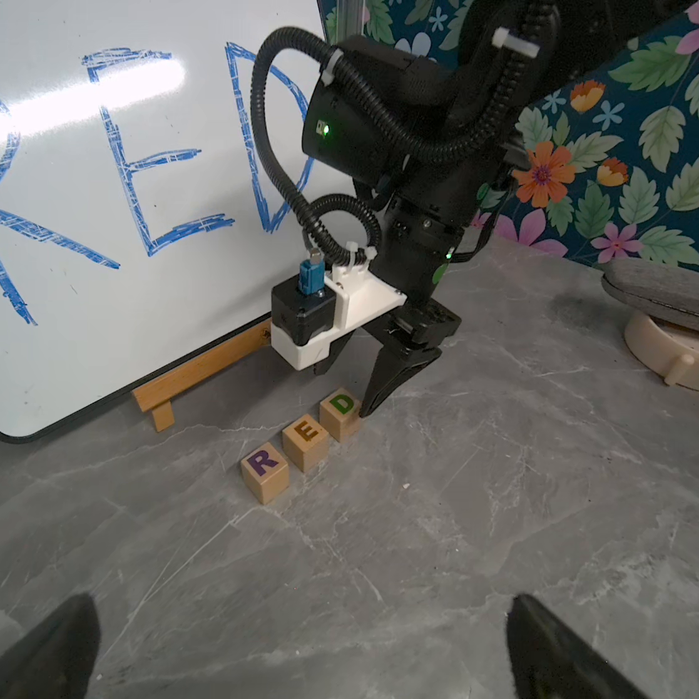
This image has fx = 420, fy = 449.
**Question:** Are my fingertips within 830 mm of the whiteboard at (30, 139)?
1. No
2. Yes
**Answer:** 2

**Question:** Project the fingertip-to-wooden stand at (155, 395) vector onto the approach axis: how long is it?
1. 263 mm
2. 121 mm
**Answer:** 1

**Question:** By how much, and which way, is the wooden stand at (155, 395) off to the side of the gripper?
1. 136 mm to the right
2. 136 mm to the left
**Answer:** 2

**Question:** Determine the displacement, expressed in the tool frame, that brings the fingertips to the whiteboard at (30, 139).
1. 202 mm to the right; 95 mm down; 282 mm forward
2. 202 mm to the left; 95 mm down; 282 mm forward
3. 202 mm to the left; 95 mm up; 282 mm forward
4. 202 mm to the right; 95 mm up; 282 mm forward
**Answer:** 3

